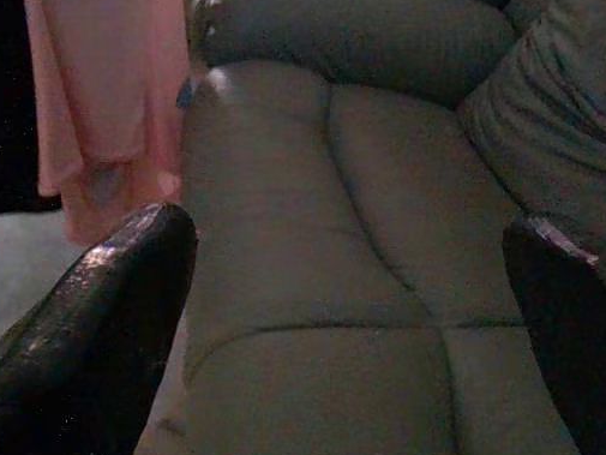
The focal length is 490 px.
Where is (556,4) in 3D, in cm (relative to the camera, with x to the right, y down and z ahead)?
(43.5, -38.3, 79.9)

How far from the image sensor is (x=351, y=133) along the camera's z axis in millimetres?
784

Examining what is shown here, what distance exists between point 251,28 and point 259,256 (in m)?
0.484

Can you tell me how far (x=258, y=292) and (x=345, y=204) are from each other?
7.93 inches

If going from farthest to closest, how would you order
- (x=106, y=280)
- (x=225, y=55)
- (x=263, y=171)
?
(x=225, y=55)
(x=263, y=171)
(x=106, y=280)

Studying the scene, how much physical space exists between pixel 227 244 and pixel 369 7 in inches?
22.29

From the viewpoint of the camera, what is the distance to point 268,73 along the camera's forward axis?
2.703ft

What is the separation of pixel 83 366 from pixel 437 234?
2.006 ft

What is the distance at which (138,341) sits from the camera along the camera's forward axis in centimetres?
7.6

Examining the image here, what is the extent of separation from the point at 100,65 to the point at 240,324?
50.2 cm

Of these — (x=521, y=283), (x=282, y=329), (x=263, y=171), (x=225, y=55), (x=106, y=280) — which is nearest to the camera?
(x=106, y=280)

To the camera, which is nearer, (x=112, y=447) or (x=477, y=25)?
(x=112, y=447)

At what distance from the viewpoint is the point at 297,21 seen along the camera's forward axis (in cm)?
84.1

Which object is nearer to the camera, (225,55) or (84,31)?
(84,31)

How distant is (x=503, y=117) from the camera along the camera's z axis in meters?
0.819

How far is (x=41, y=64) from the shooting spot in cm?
64.3

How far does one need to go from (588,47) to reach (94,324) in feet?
2.741

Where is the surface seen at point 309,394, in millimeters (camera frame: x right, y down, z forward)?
(5, 140, 416)

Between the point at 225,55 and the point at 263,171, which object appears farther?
the point at 225,55

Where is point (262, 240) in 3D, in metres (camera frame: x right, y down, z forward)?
(-0.046, 0.014, 0.547)

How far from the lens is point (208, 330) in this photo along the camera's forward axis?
48.2 cm

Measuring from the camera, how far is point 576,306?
0.255 ft

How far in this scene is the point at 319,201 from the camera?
0.622 metres
